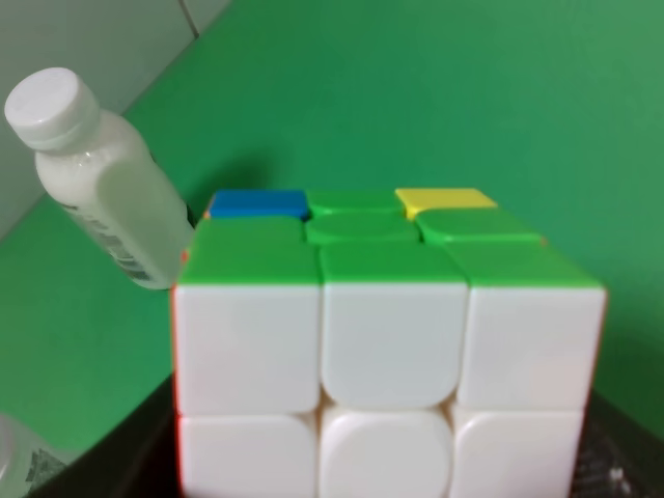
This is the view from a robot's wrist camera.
Report the depth value at pixel (313, 286). Reply in plain English.
0.076 m.

Report the depth value at pixel (232, 126). Reply in plain English.
0.488 m.

Report the depth value at pixel (241, 403). Reply in plain English.
0.081 m.

Report the depth value at pixel (489, 234). Reply in plain English.
0.093 m.

Report the depth value at pixel (444, 469). Reply in plain English.
0.087 m.

Report the depth value at pixel (33, 134). Reply in plain English.
0.291 m.

depth from camera for pixel (200, 344)
Reply in plain English.
It's 0.078 m away.

